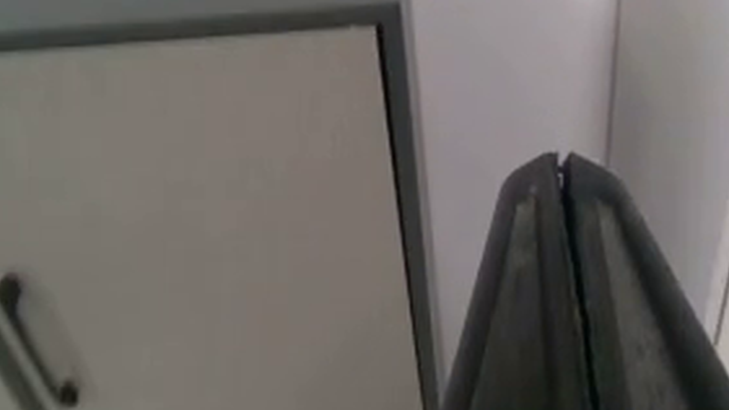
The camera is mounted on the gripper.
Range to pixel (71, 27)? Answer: 36.7 centimeters
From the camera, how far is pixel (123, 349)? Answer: 48.6 centimeters
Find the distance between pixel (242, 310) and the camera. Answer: 47.0 centimeters
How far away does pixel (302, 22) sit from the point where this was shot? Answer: 36.7 centimeters
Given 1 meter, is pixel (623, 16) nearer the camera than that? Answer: Yes
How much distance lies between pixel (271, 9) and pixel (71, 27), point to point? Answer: 8.0 centimeters
